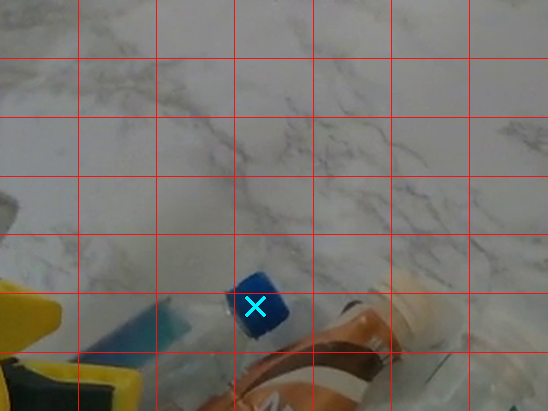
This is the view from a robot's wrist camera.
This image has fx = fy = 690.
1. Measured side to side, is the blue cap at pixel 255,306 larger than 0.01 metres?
Yep
